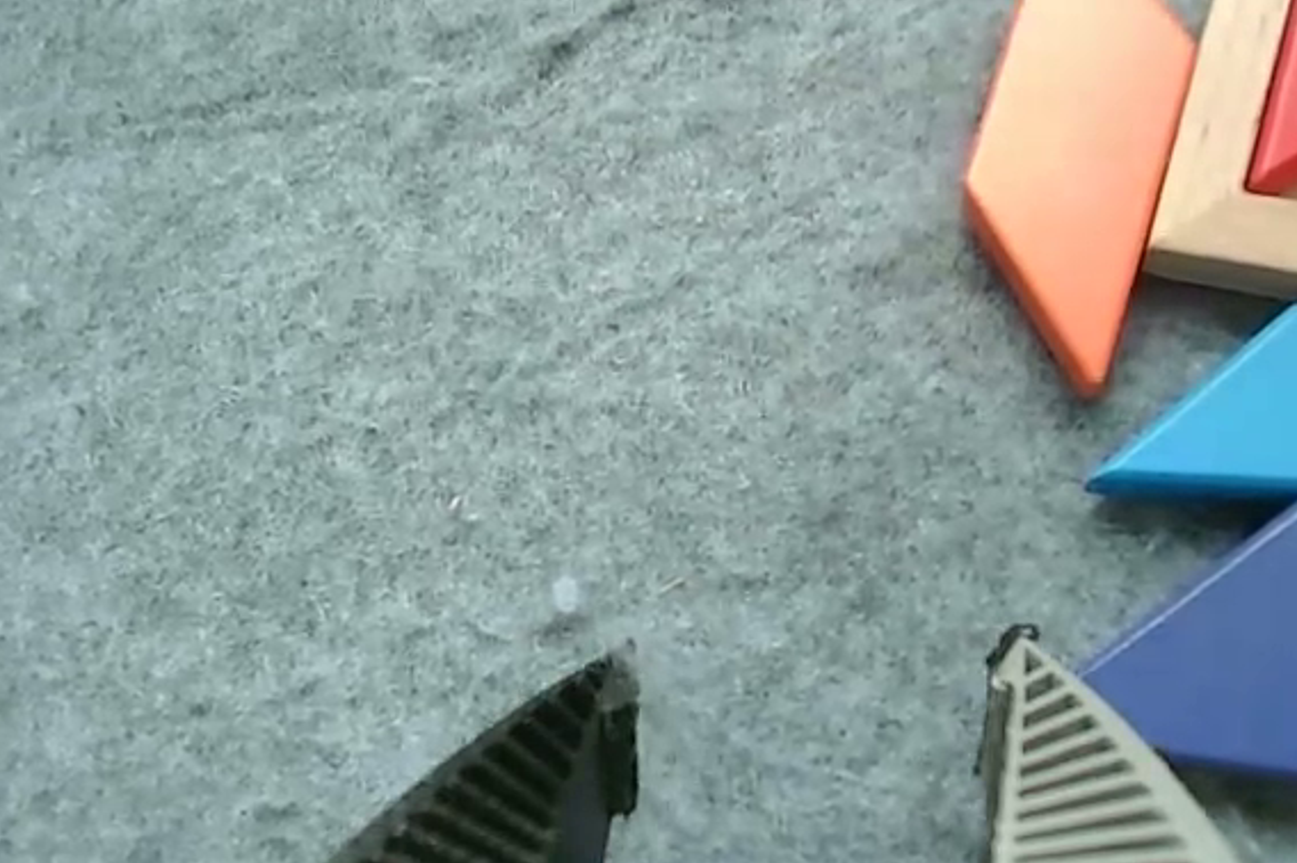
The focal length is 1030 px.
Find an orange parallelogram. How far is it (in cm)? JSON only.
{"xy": [1092, 78], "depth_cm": 14.1}
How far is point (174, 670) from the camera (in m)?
0.175
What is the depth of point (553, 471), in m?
0.163
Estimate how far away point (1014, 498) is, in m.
0.144
